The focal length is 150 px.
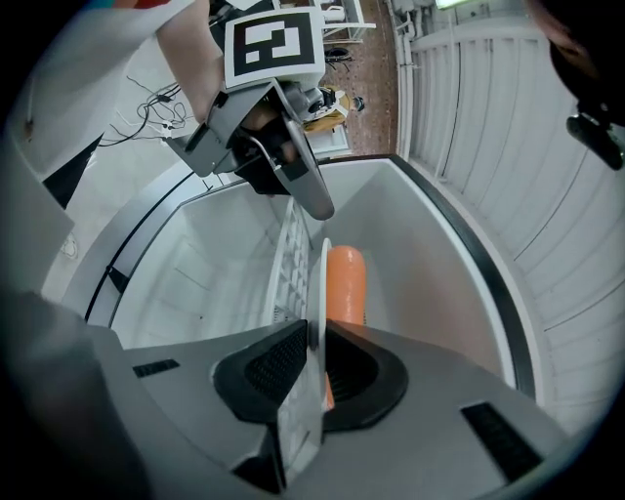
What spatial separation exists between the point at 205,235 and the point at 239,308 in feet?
0.590

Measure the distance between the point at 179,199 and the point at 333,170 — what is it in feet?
1.263

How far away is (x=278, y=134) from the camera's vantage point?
102mm

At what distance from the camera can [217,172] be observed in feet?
0.408

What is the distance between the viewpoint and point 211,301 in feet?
0.998

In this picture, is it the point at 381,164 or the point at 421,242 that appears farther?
the point at 381,164

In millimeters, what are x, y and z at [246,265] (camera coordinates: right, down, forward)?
(-166, 41, 346)

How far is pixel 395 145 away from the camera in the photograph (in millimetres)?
2199

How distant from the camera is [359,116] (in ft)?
6.247

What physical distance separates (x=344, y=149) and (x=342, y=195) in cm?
172.0

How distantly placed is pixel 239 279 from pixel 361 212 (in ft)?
1.012

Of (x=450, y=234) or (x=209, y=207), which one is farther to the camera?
(x=209, y=207)

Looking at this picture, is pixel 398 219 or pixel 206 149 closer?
pixel 206 149

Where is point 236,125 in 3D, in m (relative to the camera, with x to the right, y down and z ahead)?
(-0.060, -0.096, 0.088)

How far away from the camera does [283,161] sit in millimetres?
116

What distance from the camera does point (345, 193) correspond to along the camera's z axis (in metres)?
0.231

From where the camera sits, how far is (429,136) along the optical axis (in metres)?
1.651

